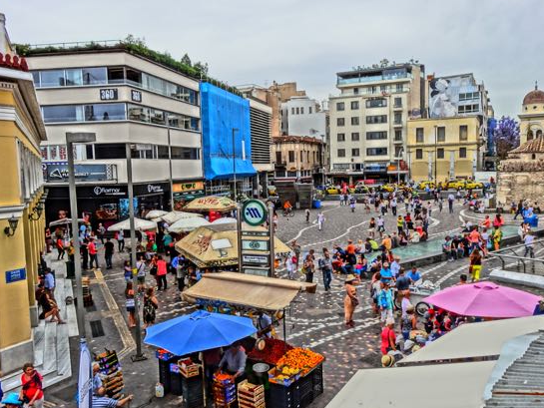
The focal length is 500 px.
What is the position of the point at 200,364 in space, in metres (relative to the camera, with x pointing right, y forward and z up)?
(-1.51, 10.52, -3.38)

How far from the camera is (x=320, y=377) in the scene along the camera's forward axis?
34.7 feet

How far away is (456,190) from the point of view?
60930mm

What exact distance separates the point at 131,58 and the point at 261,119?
3143cm

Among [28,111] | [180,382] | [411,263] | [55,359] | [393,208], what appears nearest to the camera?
[180,382]

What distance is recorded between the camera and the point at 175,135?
143 feet

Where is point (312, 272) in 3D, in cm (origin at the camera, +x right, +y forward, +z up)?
(167, 2034, -281)

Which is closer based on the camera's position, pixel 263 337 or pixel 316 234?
pixel 263 337

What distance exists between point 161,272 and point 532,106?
65.1 m

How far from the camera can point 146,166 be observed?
3897cm

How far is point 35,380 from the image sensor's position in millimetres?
9624

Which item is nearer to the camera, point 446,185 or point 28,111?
point 28,111

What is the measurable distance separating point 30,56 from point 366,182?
5142cm

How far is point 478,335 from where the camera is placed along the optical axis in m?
8.12

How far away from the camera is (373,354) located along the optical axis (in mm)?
12856

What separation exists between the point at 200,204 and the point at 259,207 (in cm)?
1693

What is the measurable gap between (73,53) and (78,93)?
2797 millimetres

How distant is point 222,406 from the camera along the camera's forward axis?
9.91 m

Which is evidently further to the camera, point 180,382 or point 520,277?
point 520,277

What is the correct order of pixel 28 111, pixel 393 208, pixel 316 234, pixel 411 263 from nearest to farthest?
pixel 28 111 < pixel 411 263 < pixel 316 234 < pixel 393 208

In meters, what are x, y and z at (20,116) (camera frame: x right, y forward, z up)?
(-7.58, 15.27, 2.65)

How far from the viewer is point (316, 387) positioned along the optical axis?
34.4ft

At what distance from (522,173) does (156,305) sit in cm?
3694
